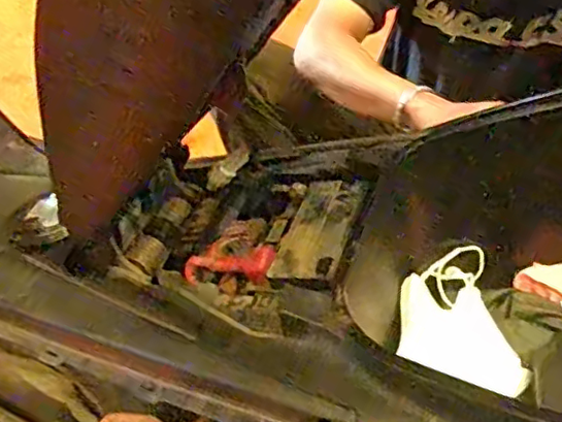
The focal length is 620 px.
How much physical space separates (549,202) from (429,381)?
291 millimetres

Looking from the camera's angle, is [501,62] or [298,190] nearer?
[298,190]

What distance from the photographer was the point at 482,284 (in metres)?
0.566

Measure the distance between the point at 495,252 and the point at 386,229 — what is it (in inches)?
4.58

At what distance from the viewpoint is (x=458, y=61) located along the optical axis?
93.1cm

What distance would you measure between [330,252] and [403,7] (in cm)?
64.5

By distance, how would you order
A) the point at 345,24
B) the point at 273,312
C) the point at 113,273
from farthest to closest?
the point at 345,24 → the point at 113,273 → the point at 273,312

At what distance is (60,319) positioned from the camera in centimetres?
48.2

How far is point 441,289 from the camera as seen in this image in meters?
0.547

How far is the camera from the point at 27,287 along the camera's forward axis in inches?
20.36

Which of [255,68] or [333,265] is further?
[255,68]

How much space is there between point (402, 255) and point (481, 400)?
21.5cm

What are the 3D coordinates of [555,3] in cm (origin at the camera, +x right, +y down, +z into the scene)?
(38.3, -29.0, 85.6)

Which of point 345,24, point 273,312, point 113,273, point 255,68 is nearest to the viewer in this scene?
point 273,312

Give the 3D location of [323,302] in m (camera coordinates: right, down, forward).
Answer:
(0.027, 0.058, 0.393)

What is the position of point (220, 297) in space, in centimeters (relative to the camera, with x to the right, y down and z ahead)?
(-4.2, 6.0, 43.4)

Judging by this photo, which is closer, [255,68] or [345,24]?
[345,24]

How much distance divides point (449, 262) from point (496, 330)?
0.071 m

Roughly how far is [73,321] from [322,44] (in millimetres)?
564

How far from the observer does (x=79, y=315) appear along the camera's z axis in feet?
1.567

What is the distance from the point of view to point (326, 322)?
0.379 m

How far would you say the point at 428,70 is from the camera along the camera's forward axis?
37.80 inches

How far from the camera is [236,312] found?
1.395 feet
